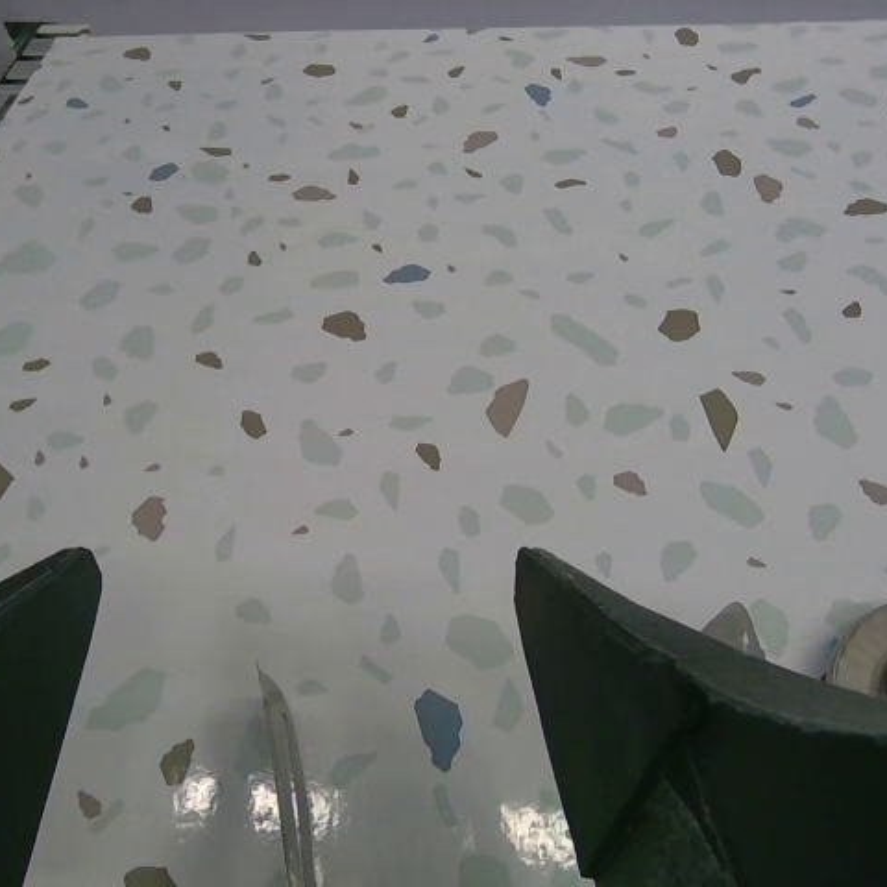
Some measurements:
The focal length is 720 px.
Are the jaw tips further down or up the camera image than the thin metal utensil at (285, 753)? The jaw tips are further up in the camera image.
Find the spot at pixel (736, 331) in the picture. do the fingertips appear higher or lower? In the picture, the fingertips appear lower than the spot at pixel (736, 331).
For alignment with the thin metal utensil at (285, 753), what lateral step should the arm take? It's 8 mm to the left.
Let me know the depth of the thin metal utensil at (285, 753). Its depth is about 199 mm.
